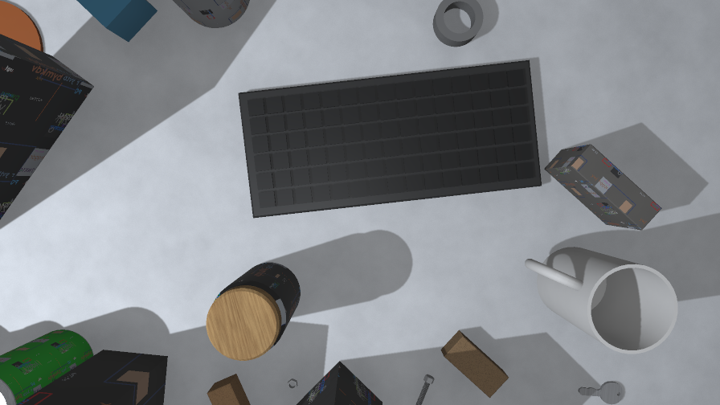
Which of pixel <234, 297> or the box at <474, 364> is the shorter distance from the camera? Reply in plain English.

Between pixel <234, 297> and the box at <474, 364>, the one that comes first in depth is pixel <234, 297>.

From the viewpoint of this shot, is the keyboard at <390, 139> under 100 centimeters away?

yes

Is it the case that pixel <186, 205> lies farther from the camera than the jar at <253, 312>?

yes

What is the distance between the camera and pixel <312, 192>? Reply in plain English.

Pixel <312, 192> appears at a camera distance of 48.8 centimeters.

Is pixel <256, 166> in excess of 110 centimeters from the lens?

no

